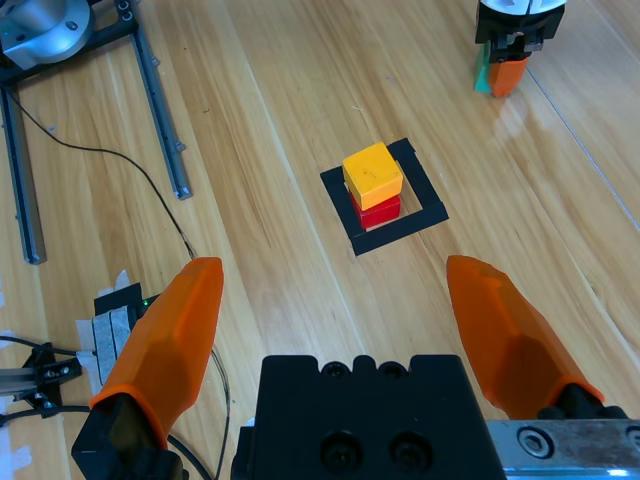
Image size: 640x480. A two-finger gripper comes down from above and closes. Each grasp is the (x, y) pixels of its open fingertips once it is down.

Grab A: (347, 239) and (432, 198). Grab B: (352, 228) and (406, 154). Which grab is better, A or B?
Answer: B

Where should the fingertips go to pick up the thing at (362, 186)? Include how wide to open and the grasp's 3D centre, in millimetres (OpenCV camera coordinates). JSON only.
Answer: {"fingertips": [[342, 199], [404, 171]], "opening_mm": 63, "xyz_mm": [50, -58, 364]}

